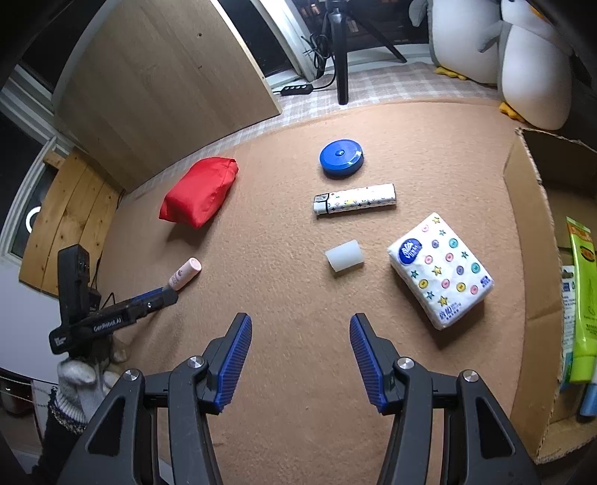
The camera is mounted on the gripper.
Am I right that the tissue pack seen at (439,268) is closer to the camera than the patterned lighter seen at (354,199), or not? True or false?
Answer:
true
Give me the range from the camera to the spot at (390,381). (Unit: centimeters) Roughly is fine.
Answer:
7 centimeters
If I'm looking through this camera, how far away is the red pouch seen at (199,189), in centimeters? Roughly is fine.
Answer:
28 centimeters
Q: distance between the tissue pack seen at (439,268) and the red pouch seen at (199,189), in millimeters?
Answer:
288 millimeters
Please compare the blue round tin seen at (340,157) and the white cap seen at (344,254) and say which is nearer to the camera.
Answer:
the white cap
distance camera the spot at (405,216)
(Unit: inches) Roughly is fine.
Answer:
8 inches
